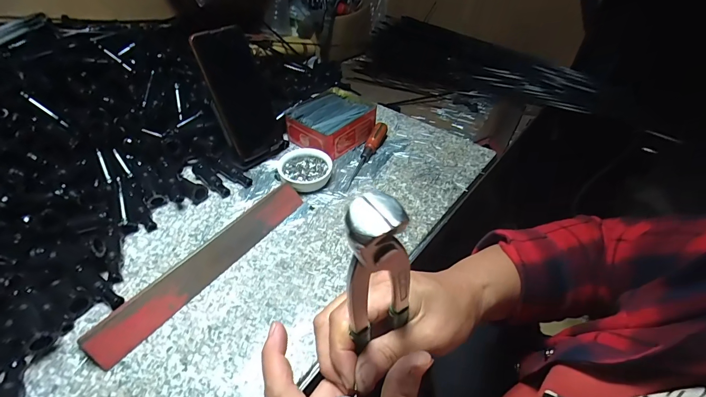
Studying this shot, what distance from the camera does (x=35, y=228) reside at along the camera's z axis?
371 mm

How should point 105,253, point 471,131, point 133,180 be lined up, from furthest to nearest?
1. point 471,131
2. point 133,180
3. point 105,253

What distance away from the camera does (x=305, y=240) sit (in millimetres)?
423

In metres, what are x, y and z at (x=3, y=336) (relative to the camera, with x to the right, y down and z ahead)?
(-0.314, 0.123, 0.314)

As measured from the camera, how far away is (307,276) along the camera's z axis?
385 millimetres

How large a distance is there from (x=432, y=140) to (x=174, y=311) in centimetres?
44.2

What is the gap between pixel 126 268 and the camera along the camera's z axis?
1.282 ft

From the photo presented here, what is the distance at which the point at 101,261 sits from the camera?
1.240 feet

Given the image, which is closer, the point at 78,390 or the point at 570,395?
the point at 570,395

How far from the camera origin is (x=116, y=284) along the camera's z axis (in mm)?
373

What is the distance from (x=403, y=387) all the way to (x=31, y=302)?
36.3 cm

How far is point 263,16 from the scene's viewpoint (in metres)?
0.745

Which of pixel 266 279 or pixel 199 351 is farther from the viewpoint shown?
pixel 266 279

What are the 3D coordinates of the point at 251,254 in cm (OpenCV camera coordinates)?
(-11.8, 6.5, 40.7)

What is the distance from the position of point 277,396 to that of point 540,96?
0.727 meters

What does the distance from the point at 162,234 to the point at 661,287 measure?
1.579 ft

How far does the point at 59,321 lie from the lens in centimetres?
33.4

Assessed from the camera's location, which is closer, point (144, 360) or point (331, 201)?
point (144, 360)

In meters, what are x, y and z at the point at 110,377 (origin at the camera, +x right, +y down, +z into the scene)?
(-0.213, 0.157, 0.307)

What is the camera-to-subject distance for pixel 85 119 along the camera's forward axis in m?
0.446

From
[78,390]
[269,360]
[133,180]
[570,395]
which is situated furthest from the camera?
[133,180]

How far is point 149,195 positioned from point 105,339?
197 mm

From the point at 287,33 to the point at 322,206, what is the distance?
509 mm
